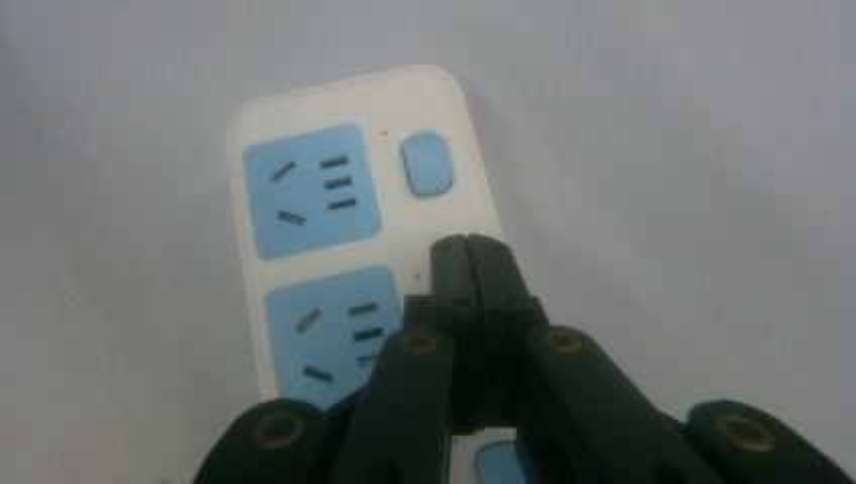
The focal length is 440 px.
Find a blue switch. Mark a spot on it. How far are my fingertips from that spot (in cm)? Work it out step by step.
Where the fingertips would meet: at (462, 267), depth: about 11.2 cm
Blue switch: at (426, 164), depth: about 12.0 cm
Ahead = object depth - fingertip depth = 12.0 - 11.2 = 0.8 cm
Right of the fingertips: about -0.9 cm
Down from the fingertips: about -2.8 cm
Distance = sqrt(ahead^2 + right^2 + down^2) = sqrt(0.8^2 + (-0.9)^2 + (-2.8)^2) = 3.0 cm
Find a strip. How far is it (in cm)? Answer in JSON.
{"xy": [303, 202], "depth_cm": 12.0}
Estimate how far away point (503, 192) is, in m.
0.15
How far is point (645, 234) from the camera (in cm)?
14.9
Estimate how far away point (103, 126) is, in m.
0.16
